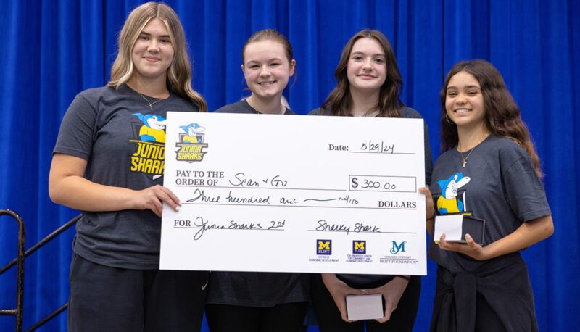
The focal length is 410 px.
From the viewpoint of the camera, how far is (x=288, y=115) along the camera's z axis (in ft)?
5.58

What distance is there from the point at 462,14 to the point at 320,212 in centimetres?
246

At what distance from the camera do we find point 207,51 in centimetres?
328

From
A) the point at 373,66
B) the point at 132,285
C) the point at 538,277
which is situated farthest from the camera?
the point at 538,277

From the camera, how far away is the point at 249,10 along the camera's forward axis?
3.34 m

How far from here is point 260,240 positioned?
162cm

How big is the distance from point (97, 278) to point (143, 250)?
7.0 inches

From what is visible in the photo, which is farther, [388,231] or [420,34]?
[420,34]

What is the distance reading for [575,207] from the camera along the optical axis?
322 centimetres

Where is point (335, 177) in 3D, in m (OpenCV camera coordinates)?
(0.18, 0.05, 1.66)

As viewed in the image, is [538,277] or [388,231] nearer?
[388,231]

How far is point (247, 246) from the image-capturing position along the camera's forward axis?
63.7 inches

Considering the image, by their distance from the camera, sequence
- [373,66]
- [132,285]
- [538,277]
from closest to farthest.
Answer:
[132,285]
[373,66]
[538,277]

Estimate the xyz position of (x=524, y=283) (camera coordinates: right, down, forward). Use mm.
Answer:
(953, 476, 1684)

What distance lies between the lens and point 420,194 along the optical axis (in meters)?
1.65

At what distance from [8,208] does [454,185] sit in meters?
3.24

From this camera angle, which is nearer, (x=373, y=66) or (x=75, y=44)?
(x=373, y=66)

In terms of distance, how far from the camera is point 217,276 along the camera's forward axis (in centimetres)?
178

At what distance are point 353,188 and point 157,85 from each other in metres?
0.92

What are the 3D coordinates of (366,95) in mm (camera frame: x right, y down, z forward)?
(363, -335, 1965)

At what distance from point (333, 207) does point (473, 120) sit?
0.75m

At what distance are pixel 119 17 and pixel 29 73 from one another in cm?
85

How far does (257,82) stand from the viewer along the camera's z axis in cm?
188
